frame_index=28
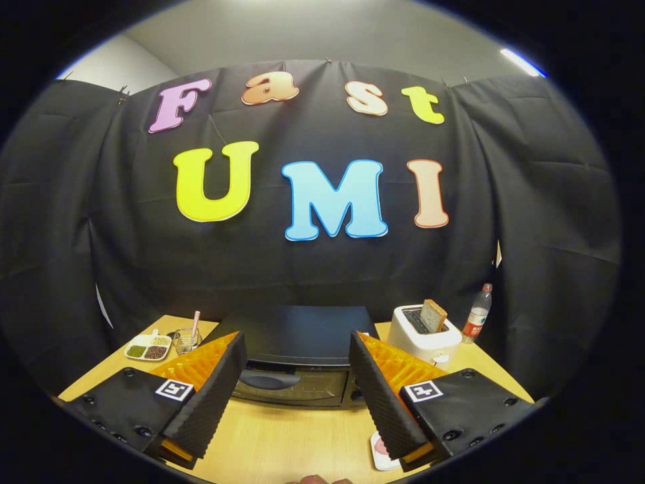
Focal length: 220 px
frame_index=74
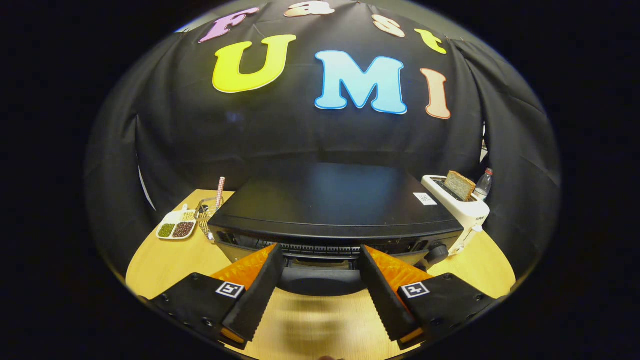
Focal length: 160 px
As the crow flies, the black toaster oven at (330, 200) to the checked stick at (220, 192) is 329 millimetres.
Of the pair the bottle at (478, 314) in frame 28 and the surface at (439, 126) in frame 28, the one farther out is the surface at (439, 126) in frame 28.
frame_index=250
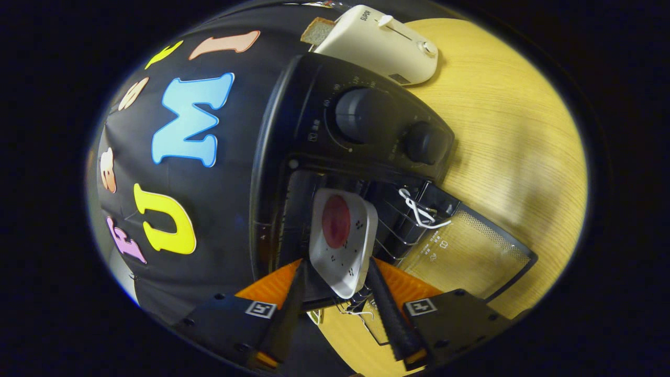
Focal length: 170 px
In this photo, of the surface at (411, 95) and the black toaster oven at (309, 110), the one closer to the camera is the black toaster oven at (309, 110).
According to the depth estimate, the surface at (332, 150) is 97 millimetres from the camera.
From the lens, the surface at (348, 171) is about 111 millimetres away.
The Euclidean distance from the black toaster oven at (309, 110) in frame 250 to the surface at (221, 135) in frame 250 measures 498 millimetres.
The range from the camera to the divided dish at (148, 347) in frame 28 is 388 millimetres.
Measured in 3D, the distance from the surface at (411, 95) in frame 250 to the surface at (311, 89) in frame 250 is 78 millimetres.
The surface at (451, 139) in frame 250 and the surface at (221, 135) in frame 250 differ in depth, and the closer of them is the surface at (451, 139) in frame 250.
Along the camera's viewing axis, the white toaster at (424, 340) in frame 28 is 360 millimetres out.
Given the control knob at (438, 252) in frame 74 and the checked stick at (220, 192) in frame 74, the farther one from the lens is the checked stick.
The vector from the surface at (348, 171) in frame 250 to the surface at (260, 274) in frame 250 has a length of 125 millimetres.
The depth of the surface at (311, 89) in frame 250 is 71 millimetres.
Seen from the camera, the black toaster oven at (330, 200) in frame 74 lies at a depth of 202 millimetres.
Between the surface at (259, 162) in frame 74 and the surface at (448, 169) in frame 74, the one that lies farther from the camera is the surface at (448, 169) in frame 74.
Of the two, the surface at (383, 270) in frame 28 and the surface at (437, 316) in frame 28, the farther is the surface at (383, 270) in frame 28.
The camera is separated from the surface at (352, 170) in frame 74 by 302 millimetres.
